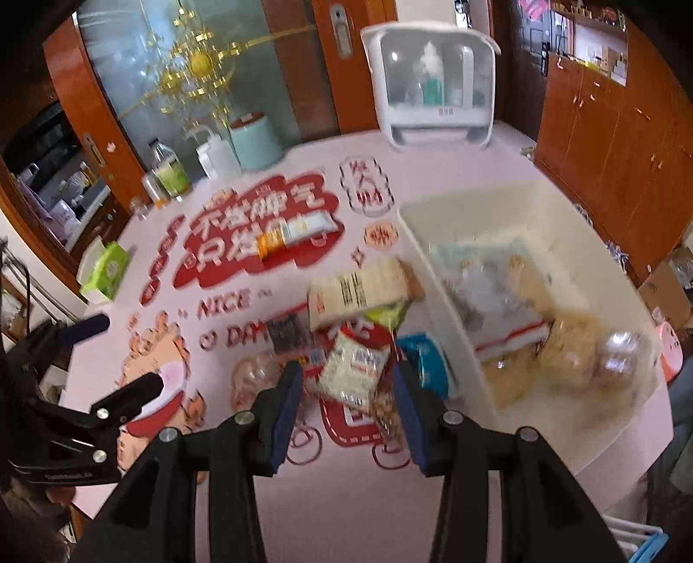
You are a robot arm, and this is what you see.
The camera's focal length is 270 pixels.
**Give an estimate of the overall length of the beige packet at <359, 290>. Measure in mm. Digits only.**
123

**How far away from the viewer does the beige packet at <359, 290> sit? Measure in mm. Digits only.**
294

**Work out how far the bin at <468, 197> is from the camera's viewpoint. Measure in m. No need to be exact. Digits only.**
0.29

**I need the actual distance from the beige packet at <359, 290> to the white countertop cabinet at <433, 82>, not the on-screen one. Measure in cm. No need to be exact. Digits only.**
47

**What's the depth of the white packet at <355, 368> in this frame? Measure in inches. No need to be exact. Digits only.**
10

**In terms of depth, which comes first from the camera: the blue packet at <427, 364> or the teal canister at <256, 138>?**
blue packet

